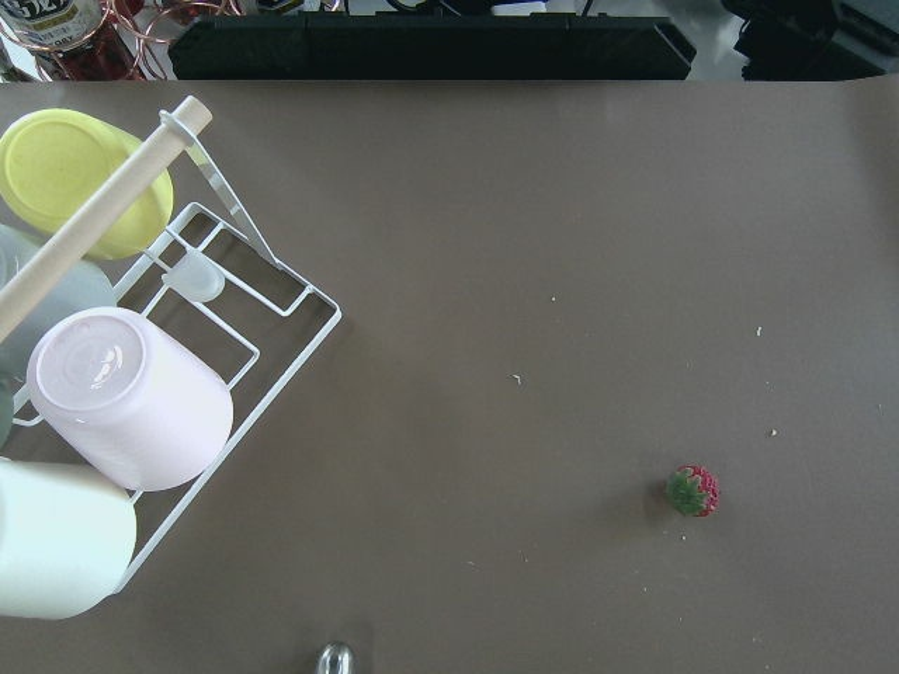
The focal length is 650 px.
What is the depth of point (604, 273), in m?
0.467
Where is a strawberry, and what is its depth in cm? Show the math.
Location: (691, 487)
Edges: (665, 490), (718, 490)
Size in pixels = 718 - 665 = 53 px
Real size ≈ 3.2 cm
Depth = focal length · real size / size in pixels = 650 · 3.2 / 53 = 39.2 cm
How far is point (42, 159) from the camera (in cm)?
29.7
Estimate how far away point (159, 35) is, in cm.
55.6
